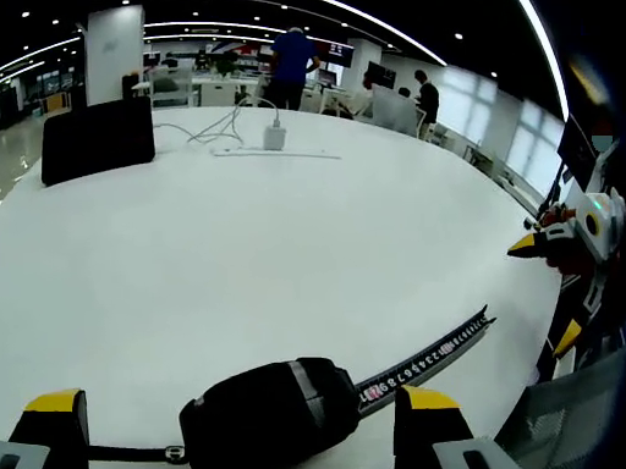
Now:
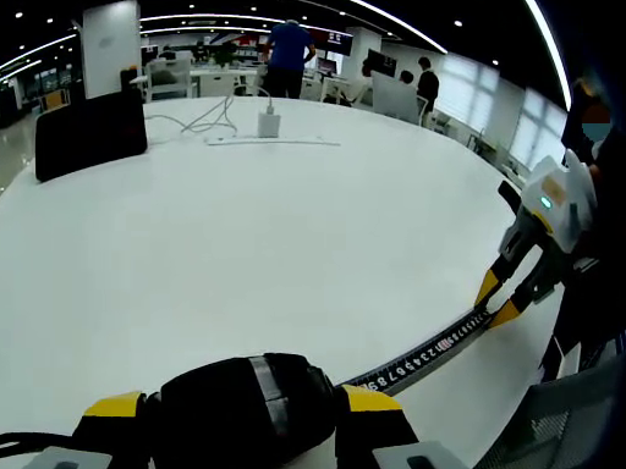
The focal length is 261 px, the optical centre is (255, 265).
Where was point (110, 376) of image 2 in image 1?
[128, 381]
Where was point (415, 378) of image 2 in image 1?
[420, 379]
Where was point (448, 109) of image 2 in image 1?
[445, 121]
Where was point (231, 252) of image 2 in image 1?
[244, 261]
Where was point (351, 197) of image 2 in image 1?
[355, 209]
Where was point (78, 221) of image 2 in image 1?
[89, 227]
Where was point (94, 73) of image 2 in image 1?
[96, 78]
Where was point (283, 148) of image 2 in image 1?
[288, 160]
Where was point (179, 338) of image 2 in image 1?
[197, 344]
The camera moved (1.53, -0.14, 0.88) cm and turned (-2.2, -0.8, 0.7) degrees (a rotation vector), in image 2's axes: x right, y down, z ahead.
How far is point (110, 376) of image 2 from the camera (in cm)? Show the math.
In image 1: (128, 381)
Lens distortion: too large to triangulate
Depth ≈ 15.1 cm
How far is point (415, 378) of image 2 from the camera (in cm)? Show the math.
In image 1: (420, 379)
Lens distortion: too large to triangulate
Depth ≈ 16.0 cm
